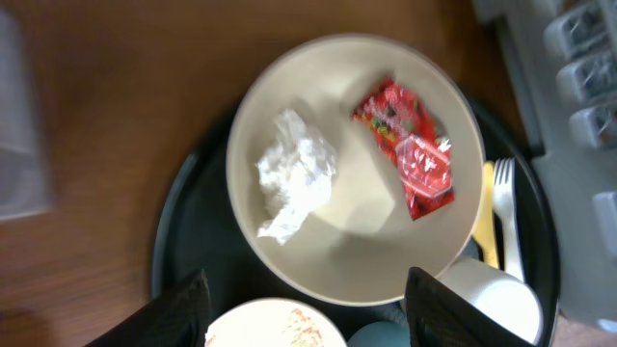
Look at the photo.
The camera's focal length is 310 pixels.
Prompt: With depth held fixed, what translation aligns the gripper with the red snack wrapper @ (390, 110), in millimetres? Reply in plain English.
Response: 72 mm to the right and 2 mm up to line up with the red snack wrapper.

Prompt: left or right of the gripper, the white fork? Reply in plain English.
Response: Right, I think.

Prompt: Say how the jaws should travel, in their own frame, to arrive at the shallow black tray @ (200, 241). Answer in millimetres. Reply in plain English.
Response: In the end effector's own frame, reaching the shallow black tray @ (200, 241) takes a move of 89 mm to the left, 91 mm down and 136 mm forward.

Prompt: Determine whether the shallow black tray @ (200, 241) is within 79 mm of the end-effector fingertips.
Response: No.

